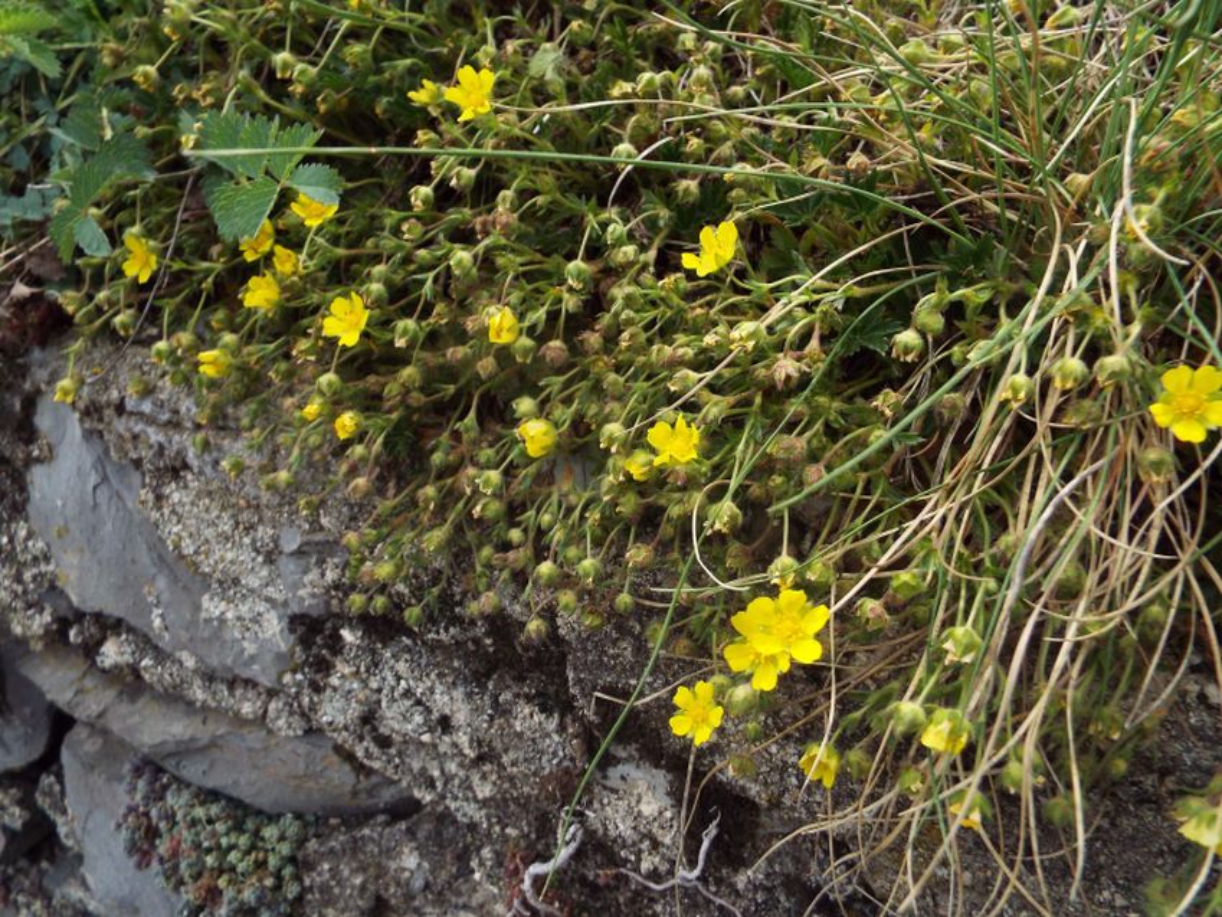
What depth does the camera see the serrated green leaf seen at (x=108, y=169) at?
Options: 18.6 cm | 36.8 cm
36.8 cm
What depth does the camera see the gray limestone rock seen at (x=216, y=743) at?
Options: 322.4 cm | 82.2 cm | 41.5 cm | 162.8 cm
41.5 cm
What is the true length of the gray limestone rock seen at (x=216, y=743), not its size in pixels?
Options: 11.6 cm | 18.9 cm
11.6 cm
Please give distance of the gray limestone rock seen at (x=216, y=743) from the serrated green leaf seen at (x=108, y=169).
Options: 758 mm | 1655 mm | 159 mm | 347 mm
159 mm
